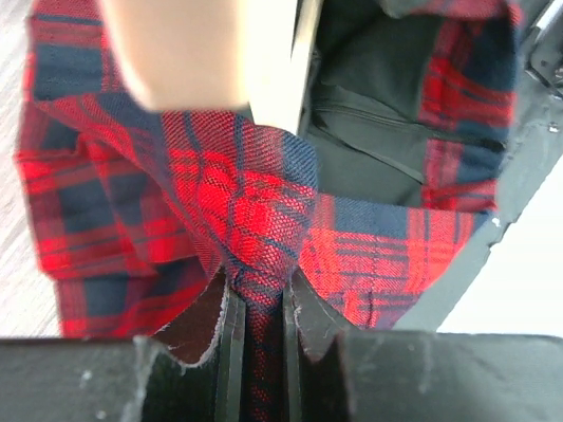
> How far from the camera would you say the spot at (495, 261) is? Answer in a sentence.
Seen from the camera, the spot at (495, 261) lies at a depth of 42.7 cm.
> Between the spot at (383, 114) and the spot at (555, 68), what's the distance? Answer in a sentence.
As the crow flies, the spot at (383, 114) to the spot at (555, 68) is 27.8 cm.
> depth check: the spot at (555, 68) vs the spot at (379, 89), which is farther
Answer in a sentence.
Looking at the spot at (555, 68) and the spot at (379, 89), the one further back is the spot at (555, 68).
> Please compute the straight-line distance between the spot at (379, 89) and the spot at (495, 261). Answer in a sentence.
Measured point to point, the spot at (379, 89) and the spot at (495, 261) are 26.6 cm apart.
> Say the depth of the spot at (479, 306). Answer in a sentence.
The camera is separated from the spot at (479, 306) by 42.7 cm.
